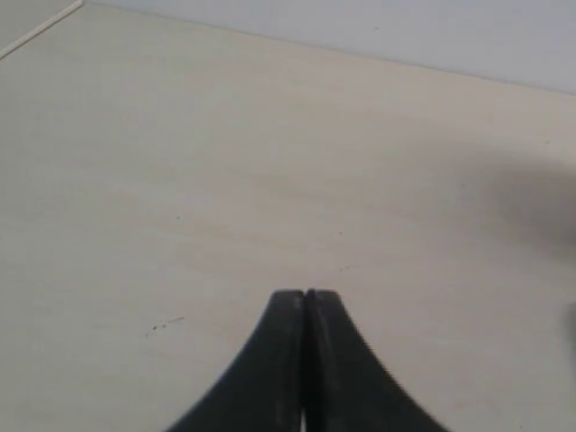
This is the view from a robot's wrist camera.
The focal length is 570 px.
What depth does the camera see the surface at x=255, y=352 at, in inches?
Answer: approximately 3.6in
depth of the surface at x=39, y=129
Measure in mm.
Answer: approximately 470mm
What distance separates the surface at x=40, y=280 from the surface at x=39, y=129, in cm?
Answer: approximately 17.1cm
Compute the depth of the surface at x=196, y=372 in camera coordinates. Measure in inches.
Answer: approximately 12.3in
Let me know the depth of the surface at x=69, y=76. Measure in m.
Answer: approximately 0.545m
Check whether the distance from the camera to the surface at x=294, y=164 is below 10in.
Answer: no
